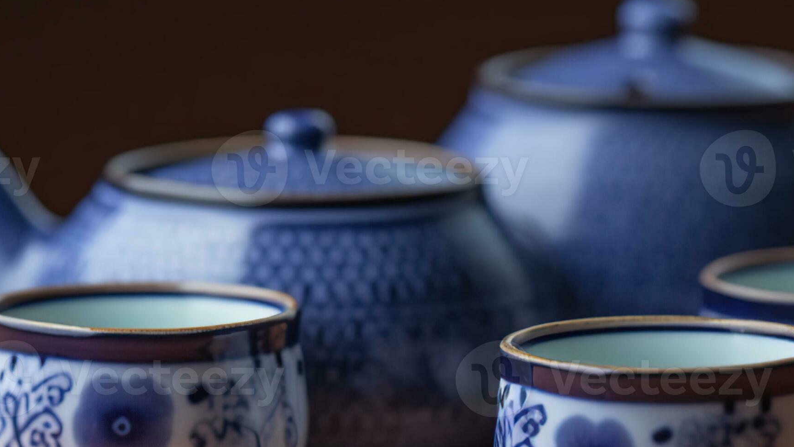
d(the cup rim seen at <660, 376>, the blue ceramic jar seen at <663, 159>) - 16 cm
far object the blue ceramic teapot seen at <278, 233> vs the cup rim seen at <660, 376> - The blue ceramic teapot
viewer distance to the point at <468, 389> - 71 cm
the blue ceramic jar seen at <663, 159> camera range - 76 cm
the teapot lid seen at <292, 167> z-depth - 73 cm
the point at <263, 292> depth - 68 cm
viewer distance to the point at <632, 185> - 75 cm
